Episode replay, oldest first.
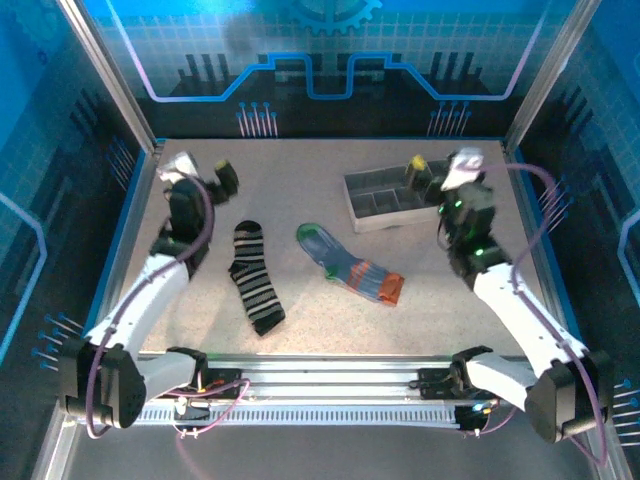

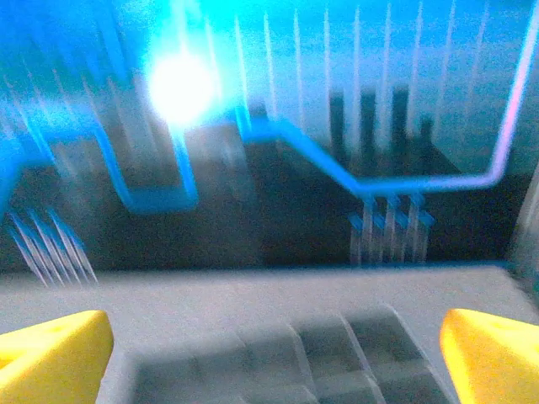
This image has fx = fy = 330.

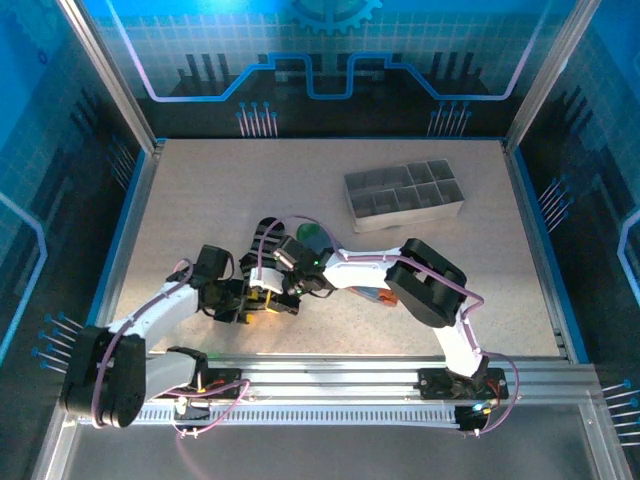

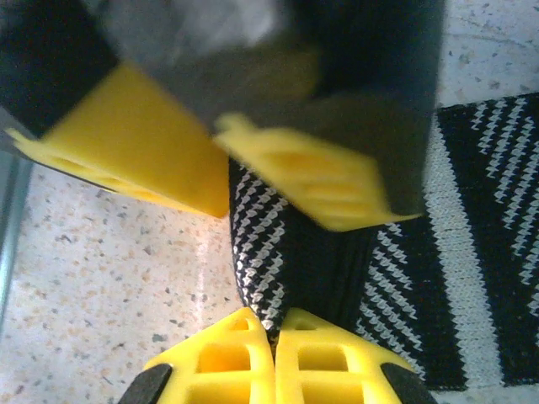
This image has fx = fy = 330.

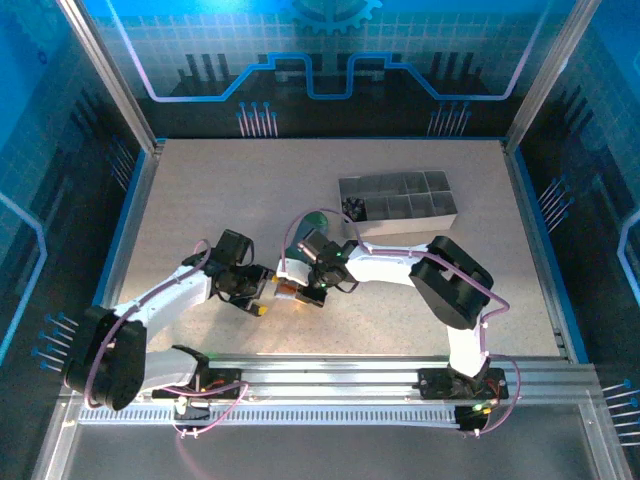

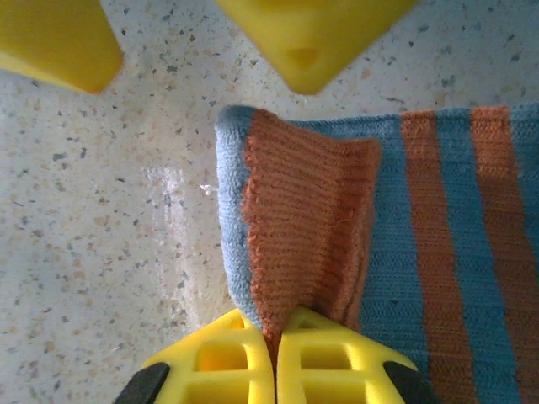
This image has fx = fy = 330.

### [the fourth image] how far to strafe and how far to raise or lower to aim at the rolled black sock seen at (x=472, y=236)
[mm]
62 right, then 17 up

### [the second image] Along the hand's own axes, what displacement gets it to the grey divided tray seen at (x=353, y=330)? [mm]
93 right, then 226 down, then 210 forward

